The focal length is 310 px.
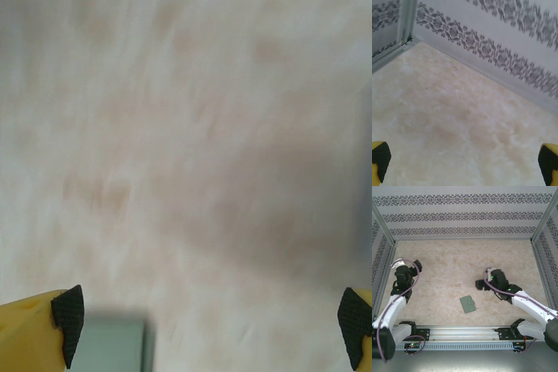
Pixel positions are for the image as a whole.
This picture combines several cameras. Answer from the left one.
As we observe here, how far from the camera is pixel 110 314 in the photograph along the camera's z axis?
238 mm

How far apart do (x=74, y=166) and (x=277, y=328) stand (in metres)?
0.230

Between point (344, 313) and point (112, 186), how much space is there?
226mm

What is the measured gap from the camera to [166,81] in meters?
0.303

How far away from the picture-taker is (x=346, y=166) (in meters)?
0.215

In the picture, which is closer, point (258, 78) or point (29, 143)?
point (258, 78)

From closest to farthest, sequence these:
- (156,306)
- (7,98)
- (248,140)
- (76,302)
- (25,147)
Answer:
(76,302), (156,306), (248,140), (25,147), (7,98)

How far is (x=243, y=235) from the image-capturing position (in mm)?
224

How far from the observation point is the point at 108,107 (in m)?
0.316

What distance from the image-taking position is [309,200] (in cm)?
21.6

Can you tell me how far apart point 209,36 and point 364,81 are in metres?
0.155

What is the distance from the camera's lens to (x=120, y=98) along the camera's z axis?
0.315 m

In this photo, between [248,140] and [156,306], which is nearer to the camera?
[156,306]

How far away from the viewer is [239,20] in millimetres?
299

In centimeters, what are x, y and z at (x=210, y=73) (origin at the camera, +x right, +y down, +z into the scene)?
(2.3, -10.7, 28.8)

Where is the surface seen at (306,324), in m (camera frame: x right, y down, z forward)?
(0.078, 0.089, 0.190)

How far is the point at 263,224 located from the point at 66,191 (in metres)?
0.187
